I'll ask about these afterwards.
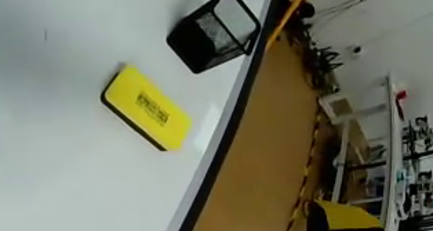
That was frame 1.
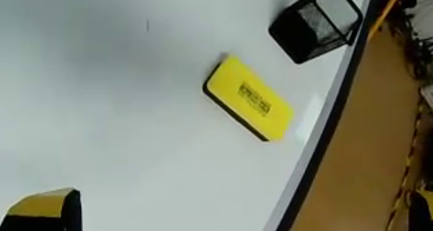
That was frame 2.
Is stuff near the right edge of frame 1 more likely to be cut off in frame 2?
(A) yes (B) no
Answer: A
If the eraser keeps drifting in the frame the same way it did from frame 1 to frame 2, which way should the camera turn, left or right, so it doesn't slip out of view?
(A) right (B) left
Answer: A
